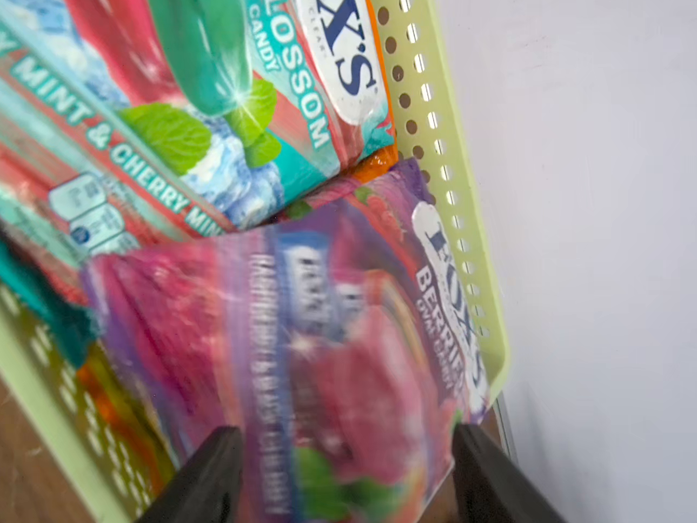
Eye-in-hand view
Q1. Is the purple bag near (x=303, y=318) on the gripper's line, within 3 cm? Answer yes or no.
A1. yes

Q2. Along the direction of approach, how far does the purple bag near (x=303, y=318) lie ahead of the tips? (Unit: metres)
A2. 0.036 m

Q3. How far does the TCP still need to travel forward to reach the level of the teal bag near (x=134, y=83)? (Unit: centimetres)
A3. 5.0 cm

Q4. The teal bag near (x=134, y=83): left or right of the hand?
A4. left

